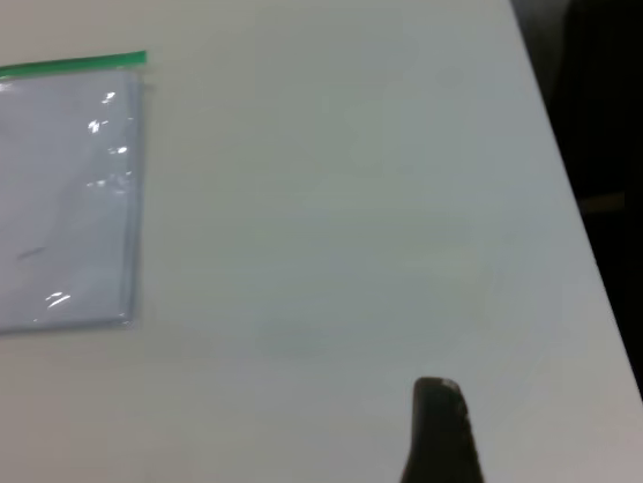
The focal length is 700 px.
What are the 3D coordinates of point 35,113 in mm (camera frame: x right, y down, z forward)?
(-233, -104, 577)

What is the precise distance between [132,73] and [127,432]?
0.31 meters

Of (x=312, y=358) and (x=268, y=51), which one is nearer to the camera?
(x=312, y=358)

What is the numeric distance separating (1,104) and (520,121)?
1.425 feet

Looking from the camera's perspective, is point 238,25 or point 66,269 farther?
point 238,25

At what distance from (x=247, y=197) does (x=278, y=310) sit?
100mm

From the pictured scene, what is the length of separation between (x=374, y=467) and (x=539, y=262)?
20.4cm

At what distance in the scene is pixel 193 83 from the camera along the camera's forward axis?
60.5 centimetres

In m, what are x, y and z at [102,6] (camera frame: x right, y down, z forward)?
(-0.200, -0.215, 0.644)

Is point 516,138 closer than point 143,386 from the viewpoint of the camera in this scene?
No

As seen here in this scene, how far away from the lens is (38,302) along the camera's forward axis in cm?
49.5

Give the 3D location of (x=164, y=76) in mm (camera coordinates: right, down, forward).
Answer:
(-135, -142, 607)

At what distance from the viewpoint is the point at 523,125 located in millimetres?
608

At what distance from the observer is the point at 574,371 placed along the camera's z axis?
1.625 feet

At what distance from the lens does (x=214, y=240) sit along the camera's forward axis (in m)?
0.53

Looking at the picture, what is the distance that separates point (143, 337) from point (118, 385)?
3.6 centimetres

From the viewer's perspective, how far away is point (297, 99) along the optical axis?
604 mm

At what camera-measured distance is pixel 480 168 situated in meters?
0.58

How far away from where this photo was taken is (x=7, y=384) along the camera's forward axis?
46.4cm

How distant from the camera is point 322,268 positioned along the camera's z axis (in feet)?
1.72

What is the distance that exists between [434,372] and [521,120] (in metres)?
0.25
